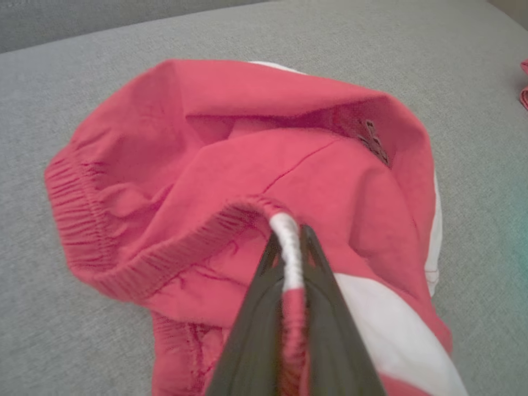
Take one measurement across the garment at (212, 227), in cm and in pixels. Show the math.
True size ≈ 18.0 cm
Edge pixels: (58, 227), (439, 227)
Size in pixels = 439 - 58 = 381 px
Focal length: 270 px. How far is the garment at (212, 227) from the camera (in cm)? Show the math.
Depth = focal length × true size / size in pixels = 270 × 18.0 / 381 = 12.8 cm
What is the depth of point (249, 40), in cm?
23.8
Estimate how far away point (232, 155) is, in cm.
13.2
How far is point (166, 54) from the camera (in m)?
0.211
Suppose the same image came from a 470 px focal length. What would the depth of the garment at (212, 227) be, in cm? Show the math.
Depth = focal length × true size / size in pixels = 470 × 18.0 / 381 = 22.2 cm
